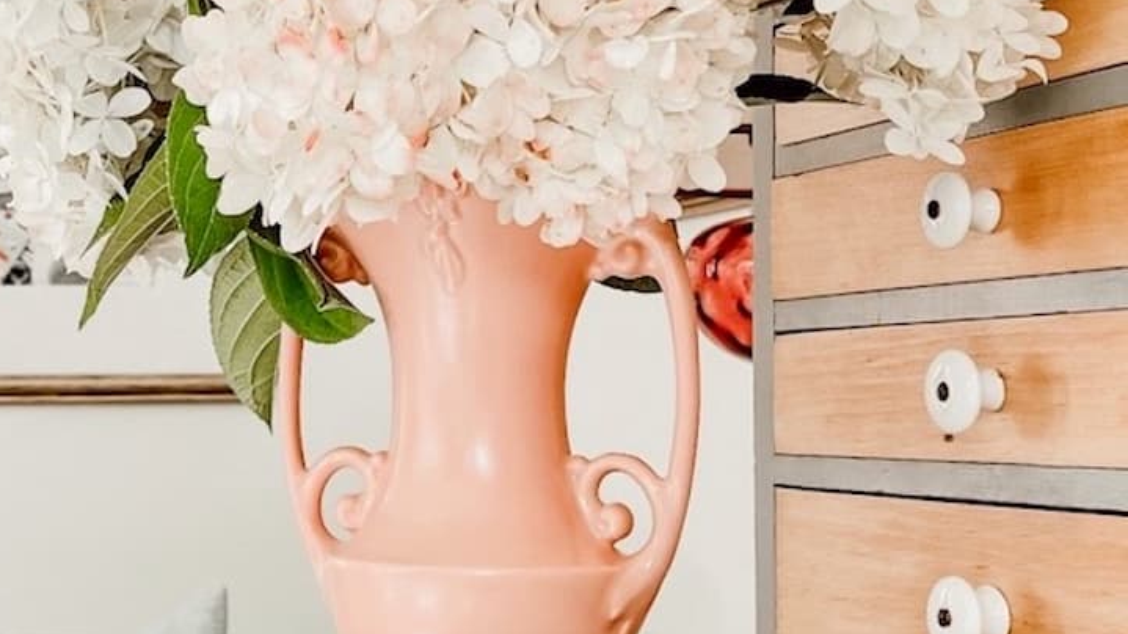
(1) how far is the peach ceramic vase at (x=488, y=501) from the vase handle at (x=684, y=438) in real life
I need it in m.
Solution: 0.084 m
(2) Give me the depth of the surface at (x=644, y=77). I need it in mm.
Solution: 1090 mm
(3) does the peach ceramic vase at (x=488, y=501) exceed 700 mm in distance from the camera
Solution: yes
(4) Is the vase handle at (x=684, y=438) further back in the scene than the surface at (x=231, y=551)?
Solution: no
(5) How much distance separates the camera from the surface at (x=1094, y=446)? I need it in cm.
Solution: 114.9 cm
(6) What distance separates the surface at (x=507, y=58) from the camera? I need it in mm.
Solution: 1085 mm
